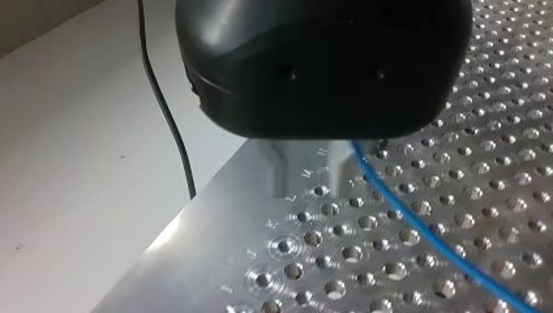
(1) Could you figure out which of pixel (31, 144) and pixel (240, 258) is farther away? Reply in plain English.
Solution: Pixel (31, 144), it's more distant.
(2) Compare the depth of pixel (448, 180) and pixel (161, 46); which is closer to the camera? Reply in plain English.
Solution: The closer one is pixel (448, 180).
(3) For this image, determine the depth of pixel (206, 239). Reply in plain English.
Solution: 19.8 centimetres, roughly.
(4) Could you tell me how far apart pixel (496, 154) and pixel (448, 180) really are? Reply in plain English.
Solution: Somewhere around 3.5 centimetres.
(5) Judging from the image, how far is pixel (31, 144) from pixel (240, 258)? Reply in plain English.
Solution: 154.3 centimetres or so.
